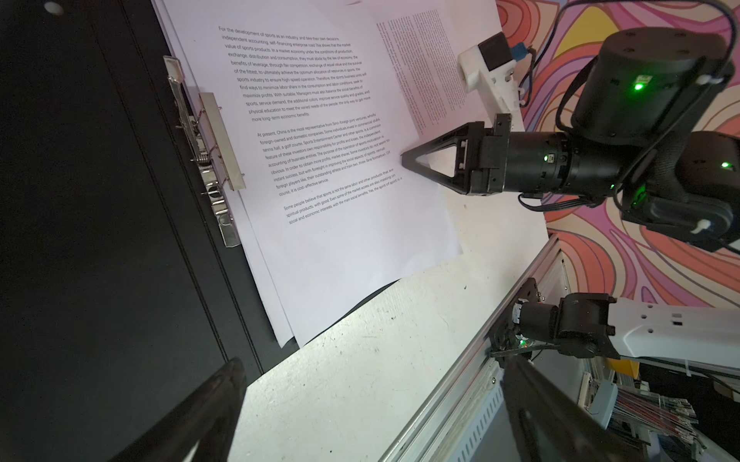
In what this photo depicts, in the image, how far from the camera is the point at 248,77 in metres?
0.230

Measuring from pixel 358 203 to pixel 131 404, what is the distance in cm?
23.1

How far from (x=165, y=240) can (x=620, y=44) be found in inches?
14.32

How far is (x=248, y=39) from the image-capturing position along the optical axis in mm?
233

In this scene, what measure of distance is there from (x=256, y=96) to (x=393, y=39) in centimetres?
21.9

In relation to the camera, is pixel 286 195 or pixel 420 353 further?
pixel 420 353

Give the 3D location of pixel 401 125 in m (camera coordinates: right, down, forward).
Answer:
(0.038, -0.128, 0.347)

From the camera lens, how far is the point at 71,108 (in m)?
0.160

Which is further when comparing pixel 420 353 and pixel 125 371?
pixel 420 353

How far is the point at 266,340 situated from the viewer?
22.2 centimetres

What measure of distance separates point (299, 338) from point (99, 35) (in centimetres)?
25.3

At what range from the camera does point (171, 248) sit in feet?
0.608

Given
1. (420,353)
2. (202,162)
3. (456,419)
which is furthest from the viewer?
(456,419)

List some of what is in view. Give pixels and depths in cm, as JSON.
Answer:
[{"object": "top sheet", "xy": [352, 247], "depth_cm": 28.4}, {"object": "metal clip", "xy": [208, 160], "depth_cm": 20.2}]

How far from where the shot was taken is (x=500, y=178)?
0.795 feet

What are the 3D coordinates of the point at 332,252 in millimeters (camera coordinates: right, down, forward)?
(-41, 25, 268)

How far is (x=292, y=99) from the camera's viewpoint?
10.01 inches

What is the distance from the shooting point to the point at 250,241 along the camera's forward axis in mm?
220
